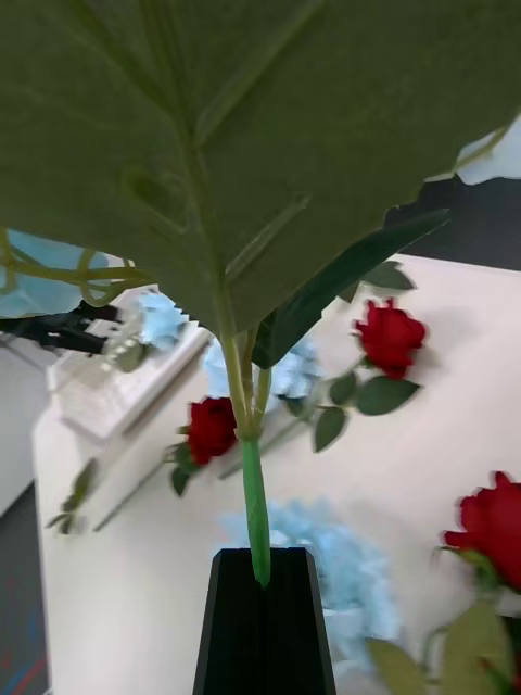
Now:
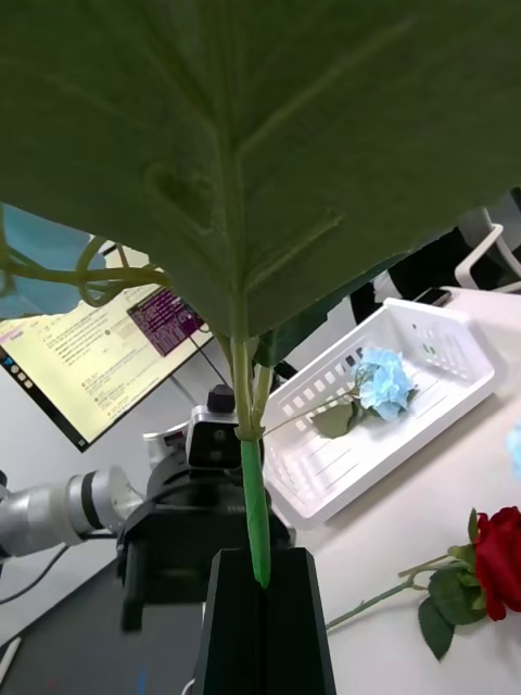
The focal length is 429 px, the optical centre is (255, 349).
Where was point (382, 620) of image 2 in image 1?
[152, 488]
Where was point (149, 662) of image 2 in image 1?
[38, 606]
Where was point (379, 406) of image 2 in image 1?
[155, 341]
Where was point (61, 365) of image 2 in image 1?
out of view
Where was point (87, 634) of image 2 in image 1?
out of view
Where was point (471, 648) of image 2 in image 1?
[195, 485]
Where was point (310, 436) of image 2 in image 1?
[115, 373]
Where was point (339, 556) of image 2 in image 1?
[130, 458]
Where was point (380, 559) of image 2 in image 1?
[154, 451]
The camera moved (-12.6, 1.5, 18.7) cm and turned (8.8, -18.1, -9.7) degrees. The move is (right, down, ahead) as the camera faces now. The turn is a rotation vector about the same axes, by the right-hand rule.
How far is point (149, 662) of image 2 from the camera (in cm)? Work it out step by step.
Match in image 1: (38, 606)
Lens distortion: too large to triangulate
Depth ~ 172.0 cm
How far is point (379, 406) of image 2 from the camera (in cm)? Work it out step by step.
Match in image 1: (155, 341)
Lens distortion: small
With the camera's turn undone = (155, 341) rotated by (-8.8, 18.1, 9.7) degrees = (289, 402)
Parallax in x = 289 - 379 = -90 px
Pixels from centre = 289 - 255 = 34 px
Depth = (focal length * move right - pixels from centre * move ahead) / parallax = (429 * (-12.6) - 34 * 18.7) / (-90) = (-5405.4 - 635.8) / (-90) = -6041.2 / (-90) = 67.1 cm
